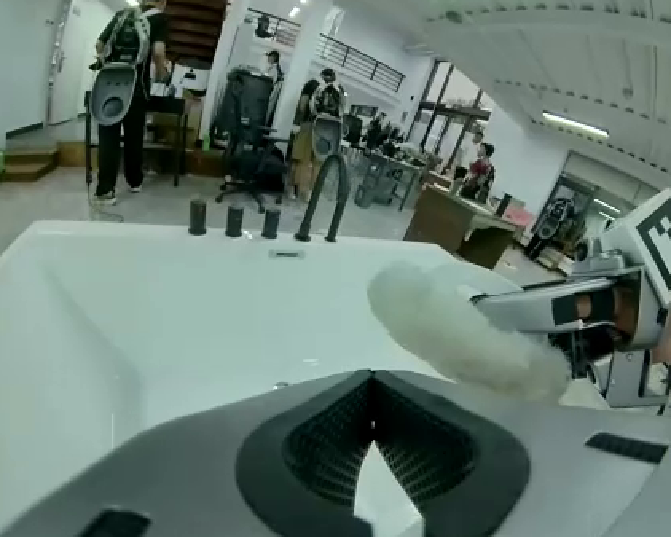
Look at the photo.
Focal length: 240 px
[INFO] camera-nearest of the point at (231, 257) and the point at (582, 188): the point at (231, 257)
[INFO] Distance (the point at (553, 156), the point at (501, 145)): 4.3 ft
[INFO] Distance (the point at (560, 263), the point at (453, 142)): 12.4 ft
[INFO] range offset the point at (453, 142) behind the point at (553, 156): 4.3 ft
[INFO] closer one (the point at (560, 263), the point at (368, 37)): the point at (560, 263)
